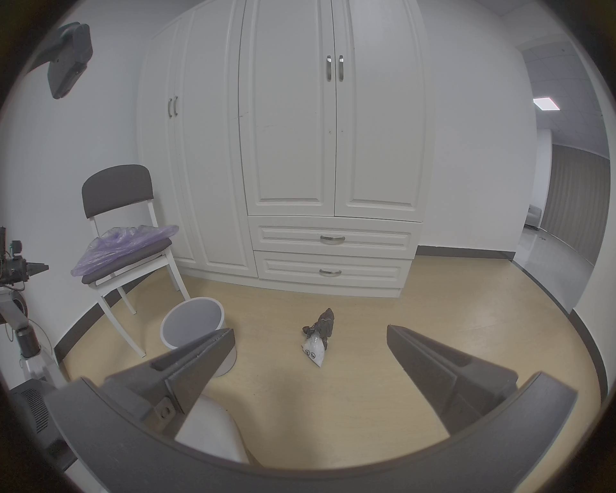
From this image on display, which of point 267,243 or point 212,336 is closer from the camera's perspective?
point 212,336

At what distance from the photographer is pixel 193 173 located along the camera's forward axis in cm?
68.7

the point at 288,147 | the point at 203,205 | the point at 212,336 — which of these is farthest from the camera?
the point at 203,205

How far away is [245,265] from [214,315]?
37.0 cm

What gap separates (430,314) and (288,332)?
0.727 metres

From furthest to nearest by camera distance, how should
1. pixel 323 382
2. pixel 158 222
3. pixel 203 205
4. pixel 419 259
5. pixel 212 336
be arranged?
1. pixel 419 259
2. pixel 158 222
3. pixel 203 205
4. pixel 323 382
5. pixel 212 336

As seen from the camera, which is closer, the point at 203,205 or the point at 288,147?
the point at 288,147

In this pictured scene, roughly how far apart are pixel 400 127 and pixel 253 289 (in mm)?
1072

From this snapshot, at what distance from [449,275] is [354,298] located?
2.635 ft

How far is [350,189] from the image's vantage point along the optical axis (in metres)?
0.635

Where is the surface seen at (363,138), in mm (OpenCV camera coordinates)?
(207, -406, 540)

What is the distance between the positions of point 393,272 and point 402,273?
5.0 cm

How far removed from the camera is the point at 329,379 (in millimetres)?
490

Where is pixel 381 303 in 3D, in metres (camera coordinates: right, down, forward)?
(0.396, 0.301, 0.818)

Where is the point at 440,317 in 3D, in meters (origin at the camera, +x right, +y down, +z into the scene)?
(0.683, 0.364, 0.679)

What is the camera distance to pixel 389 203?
634 mm

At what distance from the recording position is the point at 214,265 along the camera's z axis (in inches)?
36.61

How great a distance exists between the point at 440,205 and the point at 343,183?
0.983m

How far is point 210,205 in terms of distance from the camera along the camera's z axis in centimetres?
75.2

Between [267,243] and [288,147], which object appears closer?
[288,147]

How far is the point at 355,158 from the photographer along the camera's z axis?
578mm

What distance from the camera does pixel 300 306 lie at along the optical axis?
0.828m

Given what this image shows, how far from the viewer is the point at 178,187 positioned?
73.1 centimetres
